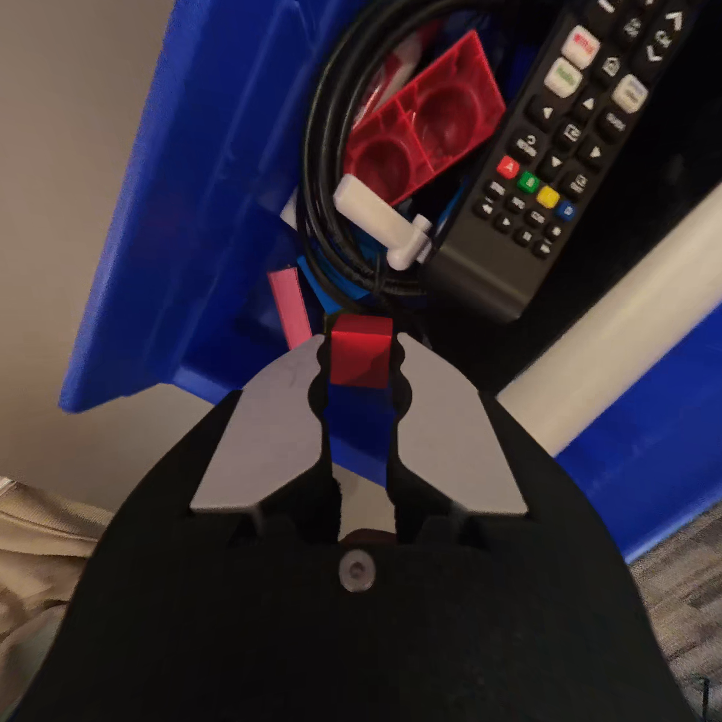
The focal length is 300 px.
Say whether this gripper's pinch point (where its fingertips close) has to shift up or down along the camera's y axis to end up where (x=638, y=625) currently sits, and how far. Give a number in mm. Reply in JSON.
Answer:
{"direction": "down", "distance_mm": 51}

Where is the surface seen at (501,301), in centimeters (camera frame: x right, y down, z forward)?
(5.2, -2.2, 11.2)

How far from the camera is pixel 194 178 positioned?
0.289ft

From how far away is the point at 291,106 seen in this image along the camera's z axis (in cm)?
11.1

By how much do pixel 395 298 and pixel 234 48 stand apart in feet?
0.33

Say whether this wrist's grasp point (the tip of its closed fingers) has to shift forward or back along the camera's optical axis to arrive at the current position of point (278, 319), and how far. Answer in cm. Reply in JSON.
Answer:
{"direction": "forward", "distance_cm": 4.6}

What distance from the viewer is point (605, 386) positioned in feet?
0.41

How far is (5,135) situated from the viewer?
153mm

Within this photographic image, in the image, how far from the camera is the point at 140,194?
0.248 ft

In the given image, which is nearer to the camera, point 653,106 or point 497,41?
point 653,106

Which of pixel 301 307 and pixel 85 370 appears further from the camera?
pixel 301 307

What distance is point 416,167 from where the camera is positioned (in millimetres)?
128

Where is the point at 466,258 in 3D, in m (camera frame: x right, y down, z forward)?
(0.037, -0.036, 0.107)

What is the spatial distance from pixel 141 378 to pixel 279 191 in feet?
0.33

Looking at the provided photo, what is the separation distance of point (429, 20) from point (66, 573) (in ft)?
1.59

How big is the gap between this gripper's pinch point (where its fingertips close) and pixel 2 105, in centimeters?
20.9

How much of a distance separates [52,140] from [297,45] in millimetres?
150

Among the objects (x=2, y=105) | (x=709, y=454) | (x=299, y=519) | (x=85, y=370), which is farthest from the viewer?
(x=2, y=105)

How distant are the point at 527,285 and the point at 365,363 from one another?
6.9cm

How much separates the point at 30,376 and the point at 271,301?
6.91 inches

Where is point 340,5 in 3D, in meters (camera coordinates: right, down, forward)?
(-0.007, -0.119, 0.101)

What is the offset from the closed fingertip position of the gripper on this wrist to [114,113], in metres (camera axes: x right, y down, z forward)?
(-0.122, -0.113, 0.007)

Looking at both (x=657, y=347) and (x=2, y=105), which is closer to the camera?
(x=657, y=347)

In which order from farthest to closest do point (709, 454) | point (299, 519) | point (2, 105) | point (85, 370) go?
point (2, 105), point (709, 454), point (85, 370), point (299, 519)

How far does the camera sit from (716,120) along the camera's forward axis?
0.301ft

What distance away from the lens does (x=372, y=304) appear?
156mm

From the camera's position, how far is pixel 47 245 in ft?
0.57
